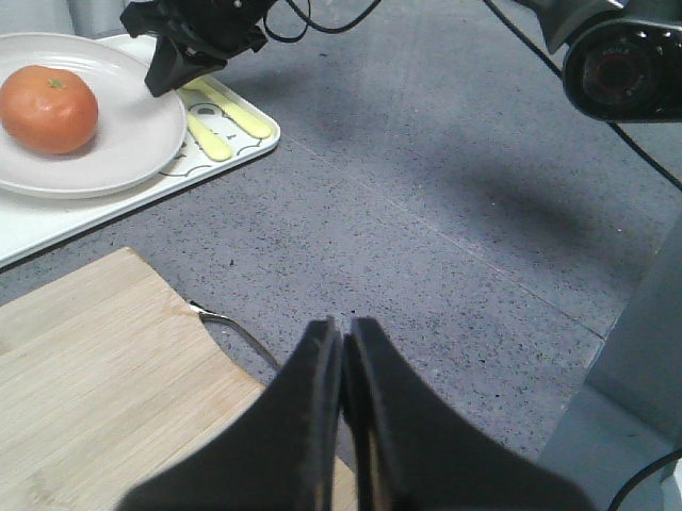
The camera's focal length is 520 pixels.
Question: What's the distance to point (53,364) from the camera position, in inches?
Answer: around 11.9 inches

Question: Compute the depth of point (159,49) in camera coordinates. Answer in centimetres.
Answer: around 47.3 centimetres

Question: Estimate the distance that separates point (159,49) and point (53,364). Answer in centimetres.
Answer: around 29.5 centimetres

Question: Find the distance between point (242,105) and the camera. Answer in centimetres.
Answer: around 54.0 centimetres

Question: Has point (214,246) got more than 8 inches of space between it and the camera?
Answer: yes

